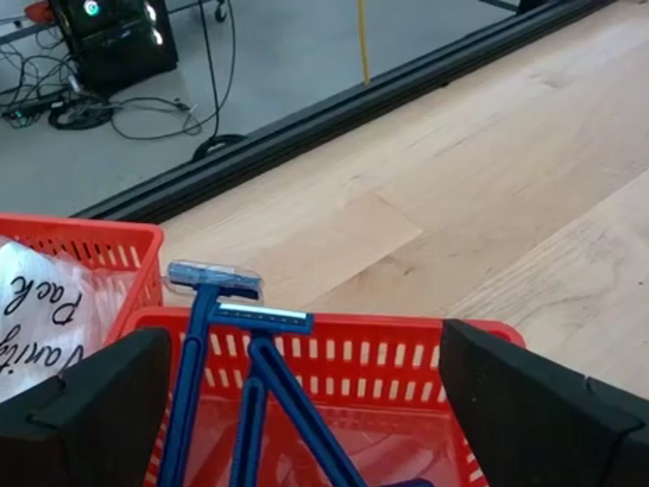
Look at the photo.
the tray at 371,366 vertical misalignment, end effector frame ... 2 in down
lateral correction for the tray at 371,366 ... right
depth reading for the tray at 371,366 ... 7 in
